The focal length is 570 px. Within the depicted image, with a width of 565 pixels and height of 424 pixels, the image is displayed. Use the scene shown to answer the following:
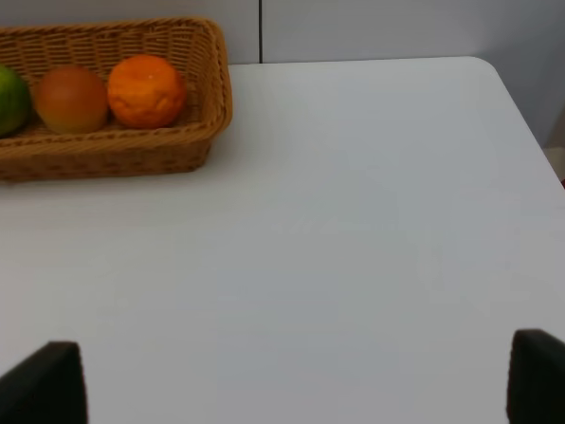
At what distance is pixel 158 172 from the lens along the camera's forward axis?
20.70 inches

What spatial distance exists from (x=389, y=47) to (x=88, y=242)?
1.282ft

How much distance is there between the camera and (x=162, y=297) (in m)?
0.44

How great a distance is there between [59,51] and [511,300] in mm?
484

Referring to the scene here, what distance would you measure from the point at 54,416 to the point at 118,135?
0.40m

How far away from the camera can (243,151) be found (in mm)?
553

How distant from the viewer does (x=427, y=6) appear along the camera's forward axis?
0.61 meters

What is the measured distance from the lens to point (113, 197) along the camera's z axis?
0.51 meters

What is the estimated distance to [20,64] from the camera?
59.1 cm

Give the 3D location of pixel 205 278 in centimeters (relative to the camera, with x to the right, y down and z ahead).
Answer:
(-6.1, 5.3, 45.0)

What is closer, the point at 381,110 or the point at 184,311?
the point at 184,311

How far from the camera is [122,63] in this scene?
0.54 metres

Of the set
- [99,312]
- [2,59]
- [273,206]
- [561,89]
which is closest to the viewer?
[99,312]

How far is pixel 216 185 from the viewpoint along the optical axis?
52.1 cm

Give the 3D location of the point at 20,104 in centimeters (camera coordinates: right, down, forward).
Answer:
(-23.8, -9.7, 52.3)

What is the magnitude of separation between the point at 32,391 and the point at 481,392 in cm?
35.2

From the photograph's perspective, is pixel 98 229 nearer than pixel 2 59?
Yes

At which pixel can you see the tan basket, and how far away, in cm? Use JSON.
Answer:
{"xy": [98, 154], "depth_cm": 49.0}
